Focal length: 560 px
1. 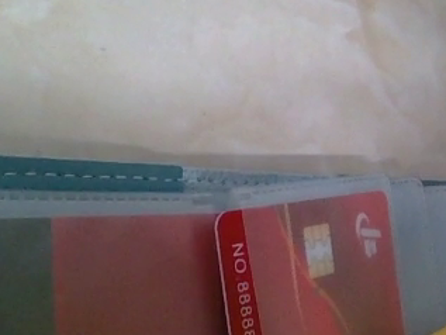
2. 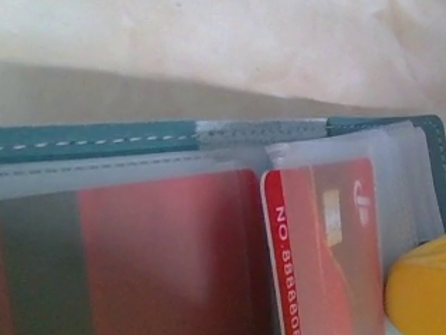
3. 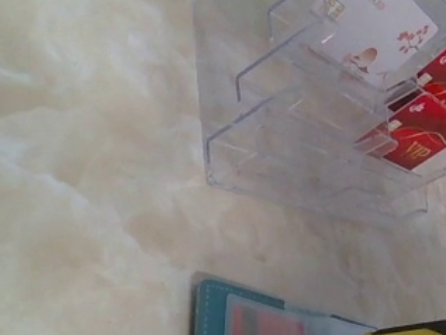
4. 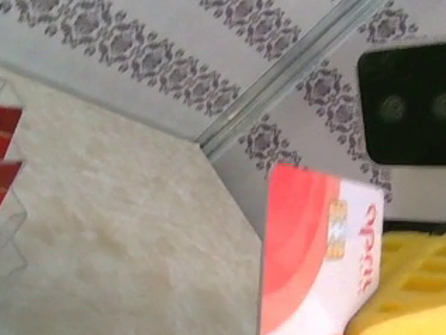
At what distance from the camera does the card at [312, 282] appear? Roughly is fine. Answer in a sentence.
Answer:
As far as I can tell, the card at [312, 282] is 0.10m from the camera.
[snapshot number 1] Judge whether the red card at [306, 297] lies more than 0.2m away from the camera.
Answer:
no
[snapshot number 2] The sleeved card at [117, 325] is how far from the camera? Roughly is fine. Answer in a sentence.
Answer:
The distance between the lens and the sleeved card at [117, 325] is 0.11m.
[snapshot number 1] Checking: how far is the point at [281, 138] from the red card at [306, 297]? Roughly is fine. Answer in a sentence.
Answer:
In the real scene, the point at [281, 138] and the red card at [306, 297] are separated by 0.04m, point to point.
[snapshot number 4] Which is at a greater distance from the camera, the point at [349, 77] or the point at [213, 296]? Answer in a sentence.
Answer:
Depth comparison of the point at [349, 77] and the point at [213, 296]: the farther is the point at [349, 77].
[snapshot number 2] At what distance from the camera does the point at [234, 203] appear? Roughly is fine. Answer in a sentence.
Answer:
From the lens, the point at [234, 203] is about 0.13m away.
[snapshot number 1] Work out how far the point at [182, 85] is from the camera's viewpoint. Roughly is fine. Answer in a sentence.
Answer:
Measured from the camera, the point at [182, 85] is 0.12m away.
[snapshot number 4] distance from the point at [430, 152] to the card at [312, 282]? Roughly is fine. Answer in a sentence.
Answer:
The card at [312, 282] lies at a distance from the point at [430, 152] of about 0.10m.
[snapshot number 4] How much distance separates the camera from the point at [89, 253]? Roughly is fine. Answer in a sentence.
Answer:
The point at [89, 253] has a depth from the camera of 0.47m.
